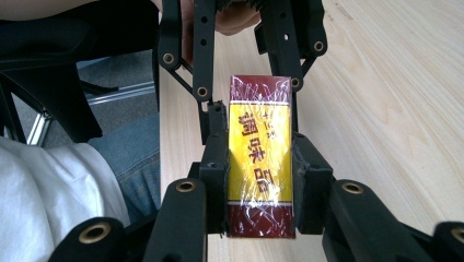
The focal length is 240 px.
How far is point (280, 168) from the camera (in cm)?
8.7
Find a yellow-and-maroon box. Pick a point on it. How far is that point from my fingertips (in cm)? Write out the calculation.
Where the fingertips would meet: pixel (250, 144), depth ≈ 11.2 cm
Yellow-and-maroon box: pixel (259, 190), depth ≈ 8.5 cm
Ahead = object depth − fingertip depth = 8.5 − 11.2 = -2.7 cm
Right of the fingertips ≈ 0.1 cm
Down from the fingertips ≈ 1.5 cm
Straight-line distance = √(ahead² + right² + down²) = √((-2.7)² + 0.1² + 1.5²) = 3.1 cm
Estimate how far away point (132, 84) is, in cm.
123.6
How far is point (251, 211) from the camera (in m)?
0.084
